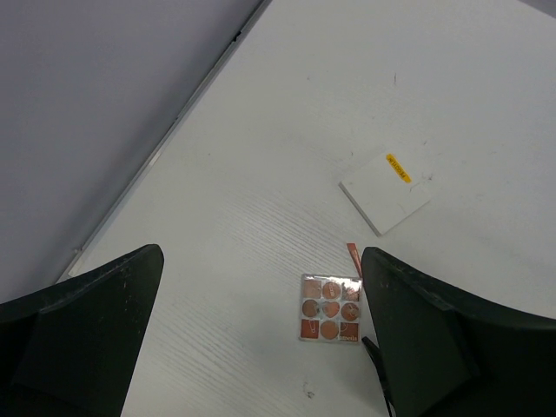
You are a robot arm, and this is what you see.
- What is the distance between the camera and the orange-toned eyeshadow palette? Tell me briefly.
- The distance between the lens and the orange-toned eyeshadow palette is 359 mm.
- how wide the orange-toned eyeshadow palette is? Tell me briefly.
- To fit around the orange-toned eyeshadow palette, the fingers should spread 62 mm.
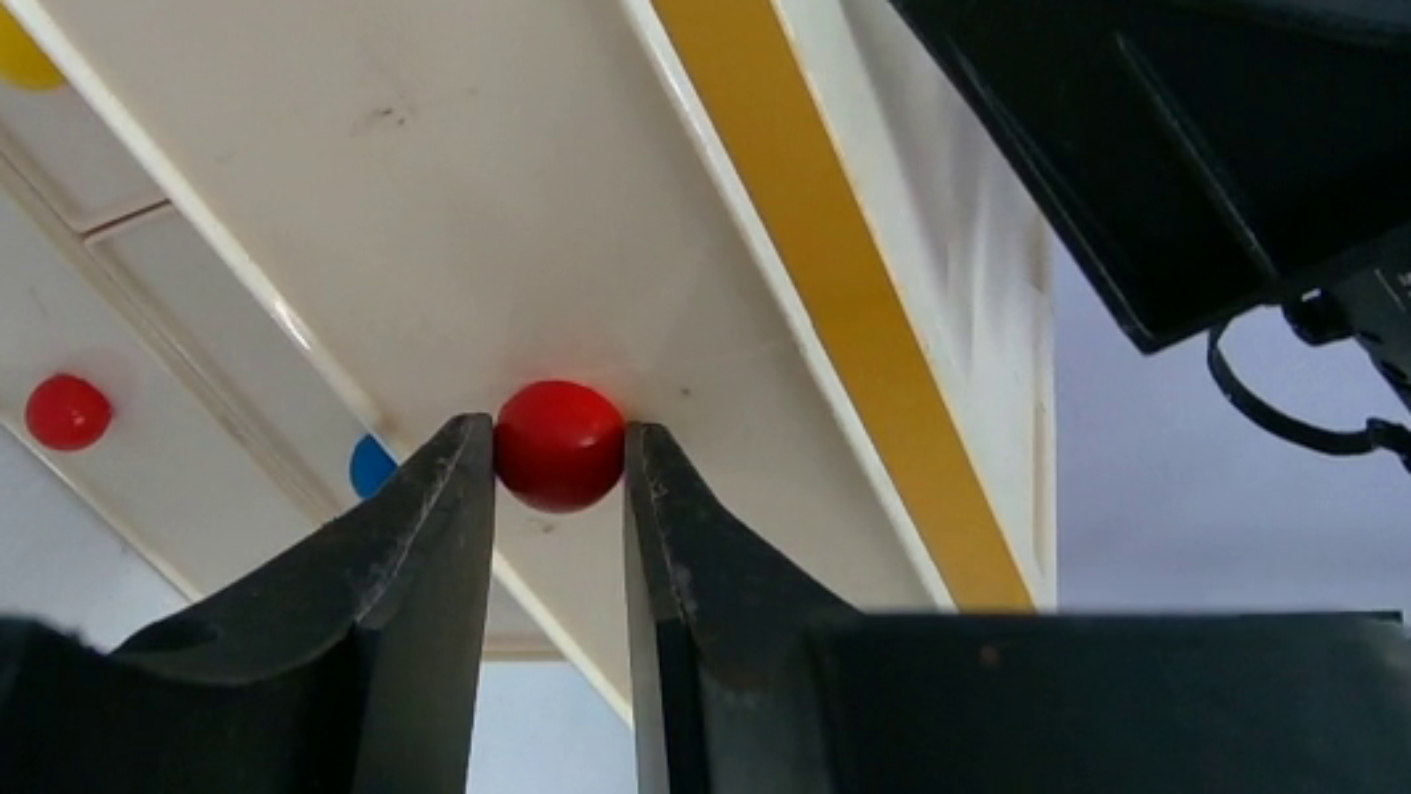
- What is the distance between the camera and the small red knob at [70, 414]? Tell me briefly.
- The distance between the lens and the small red knob at [70, 414] is 246 mm.
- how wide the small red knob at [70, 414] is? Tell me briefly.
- To fit around the small red knob at [70, 414], the fingers should spread 18 mm.
